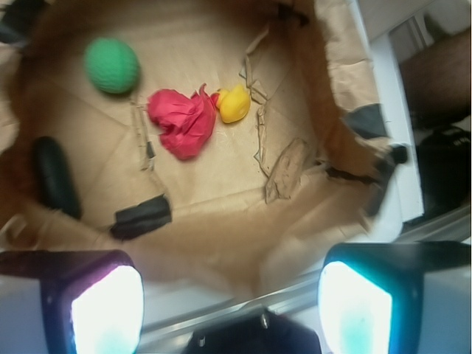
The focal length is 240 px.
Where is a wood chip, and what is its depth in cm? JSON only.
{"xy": [287, 170], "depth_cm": 23.3}
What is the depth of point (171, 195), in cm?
21.9
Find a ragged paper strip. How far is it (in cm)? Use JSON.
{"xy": [258, 102], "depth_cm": 23.3}
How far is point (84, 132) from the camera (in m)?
0.20
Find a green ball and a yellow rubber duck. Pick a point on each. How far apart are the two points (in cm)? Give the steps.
Green ball: pixel (111, 66), depth ≈ 18.5 cm
Yellow rubber duck: pixel (234, 102), depth ≈ 21.5 cm
Offset in the image plane ≈ 9.9 cm
Depth offset = 21.5 - 18.5 = 3.0 cm
Total distance = √(offset in the image plane² + depth offset²) = √(9.9² + 3.0²) = 10.3 cm
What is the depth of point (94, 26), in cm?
20.1
